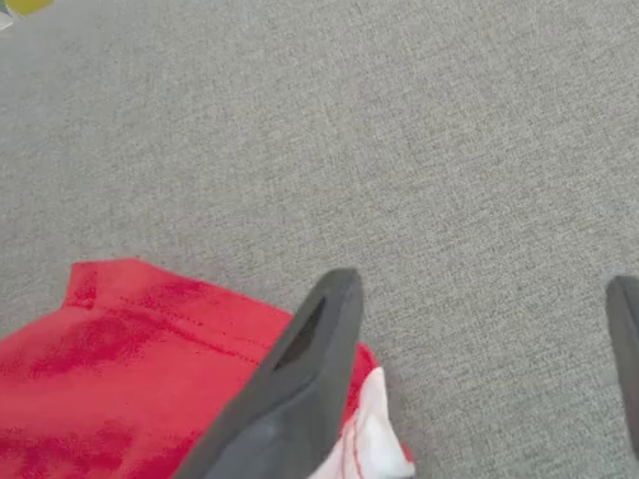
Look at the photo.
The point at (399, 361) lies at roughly 17.9 cm from the camera.
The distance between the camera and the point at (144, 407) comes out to 19.0 cm.
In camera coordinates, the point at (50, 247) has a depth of 26.6 cm.
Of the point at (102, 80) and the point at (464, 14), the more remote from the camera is the point at (102, 80).
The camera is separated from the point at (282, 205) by 22.5 cm.
